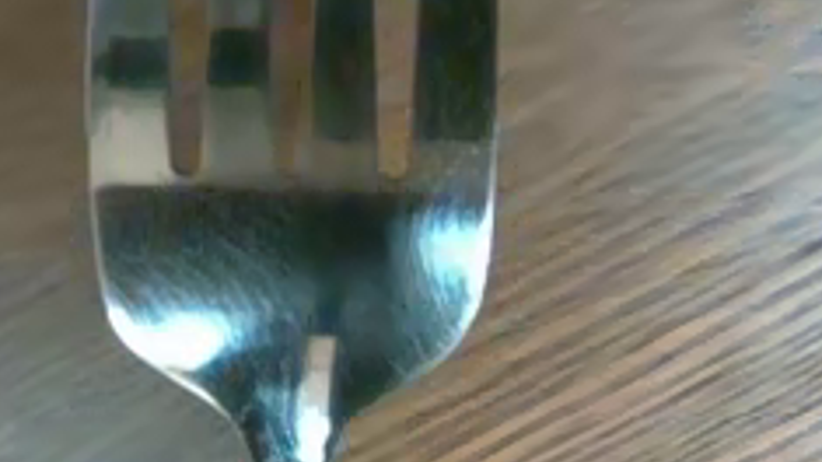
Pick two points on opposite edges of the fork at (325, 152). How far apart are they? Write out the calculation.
Physical size: about 3.1 cm
Opposite edges: (89, 152), (494, 152)
Apparent size = 494 - 89 = 405 px
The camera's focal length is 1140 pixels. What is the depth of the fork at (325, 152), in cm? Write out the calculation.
Distance from the camera = focal length * physical size / apparent size = 1140 * 3.1 / 405 = 8.7 cm
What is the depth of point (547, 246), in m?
0.090
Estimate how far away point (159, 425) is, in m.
0.101
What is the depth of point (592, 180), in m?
0.088
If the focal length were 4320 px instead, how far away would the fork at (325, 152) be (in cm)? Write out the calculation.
Distance from the camera = focal length * physical size / apparent size = 4320 * 3.1 / 405 = 33.1 cm
